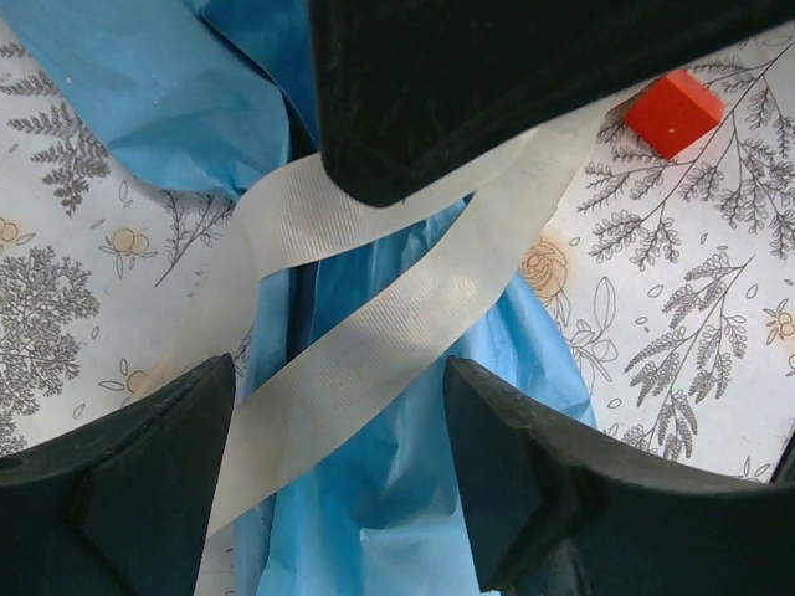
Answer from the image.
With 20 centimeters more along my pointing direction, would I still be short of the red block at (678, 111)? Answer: No
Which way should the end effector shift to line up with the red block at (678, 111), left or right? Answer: Right, as far as I can tell.
